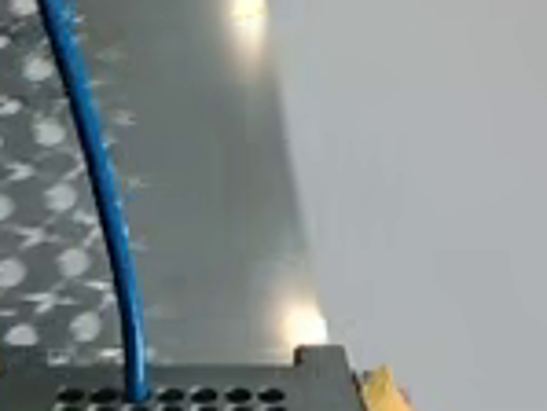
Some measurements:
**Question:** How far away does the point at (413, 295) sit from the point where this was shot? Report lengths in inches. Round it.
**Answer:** around 14 inches

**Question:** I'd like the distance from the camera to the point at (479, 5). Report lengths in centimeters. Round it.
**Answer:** around 38 centimeters

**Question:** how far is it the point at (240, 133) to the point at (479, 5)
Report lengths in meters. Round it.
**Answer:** around 0.09 meters

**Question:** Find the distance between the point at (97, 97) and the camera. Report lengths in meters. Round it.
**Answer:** around 0.33 meters

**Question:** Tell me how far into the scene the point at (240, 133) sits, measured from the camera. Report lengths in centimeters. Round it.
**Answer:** around 34 centimeters

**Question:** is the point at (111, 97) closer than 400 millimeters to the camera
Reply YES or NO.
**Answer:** YES

